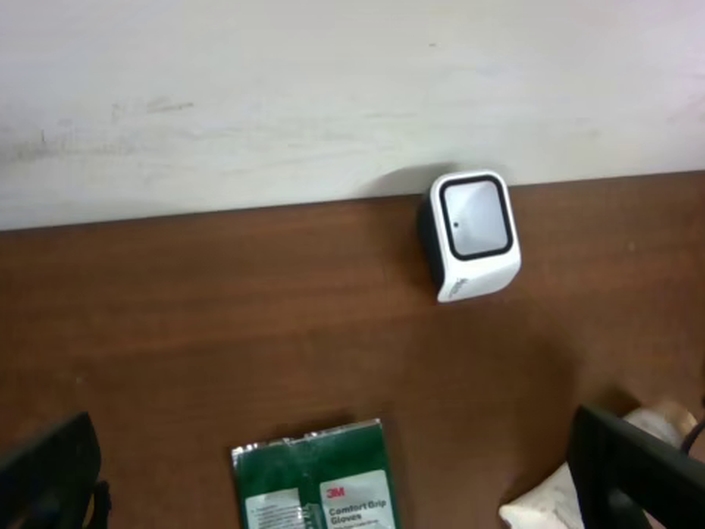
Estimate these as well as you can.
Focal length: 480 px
Which lies at a shorter distance from the camera: the spot at [40, 96] or the spot at [594, 290]?
spot at [40, 96]
Work out how far the spot at [300, 65] is from the camera's viewpoint. Answer in meters. Number only.
0.370
closer one? the spot at [611, 269] / the spot at [153, 197]
spot at [153, 197]
Measure the straight-line distance from the spot at [611, 269] to the spot at [353, 406]. Answer in meters. Number only.
0.367
i need the depth for the spot at [670, 71]
Answer in meters. Number only.
0.462
Would you say the spot at [353, 406] sits under 0.32m away from the camera? Return a boolean.
False
